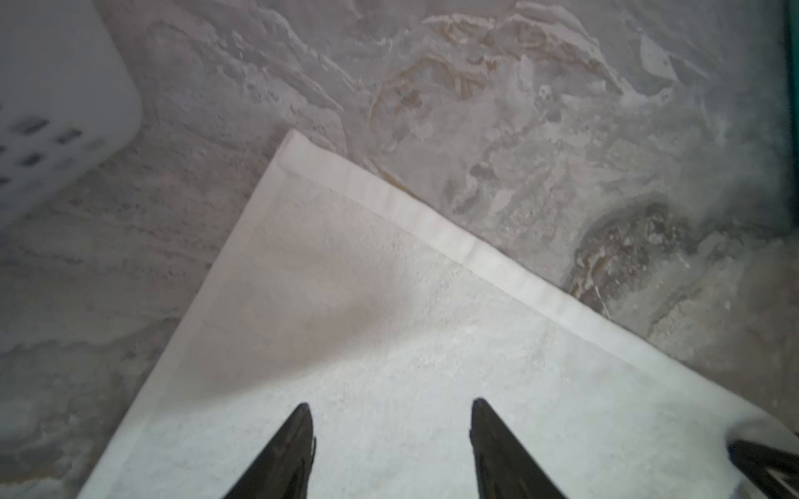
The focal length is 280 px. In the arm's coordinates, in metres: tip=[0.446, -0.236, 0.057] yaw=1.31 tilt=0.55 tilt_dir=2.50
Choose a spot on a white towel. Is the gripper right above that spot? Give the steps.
White towel: at (359, 310)
Spot straight below the gripper: (370, 373)
Error right in the picture ≈ -0.006 m
Error up in the picture ≈ 0.029 m
Picture right, in the arm's axes = (cos(yaw), sin(yaw)) = (cos(1.31), sin(1.31)) = (0.258, 0.966)
Picture up, in the arm's axes = (-sin(yaw), cos(yaw)) = (-0.966, 0.258)
Move = error right × picture right + error up × picture up = -0.006 × (0.258, 0.966) + 0.029 × (-0.966, 0.258) = (-0.030, 0.002) m
Goal = tip + move = (0.446, -0.236) + (-0.030, 0.002) = (0.416, -0.234) m
Distance to move = √((-0.030)² + 0.002²) = 0.030 m
Lined up (within 0.02 m)? 0.030 ≥ 0.02, so no
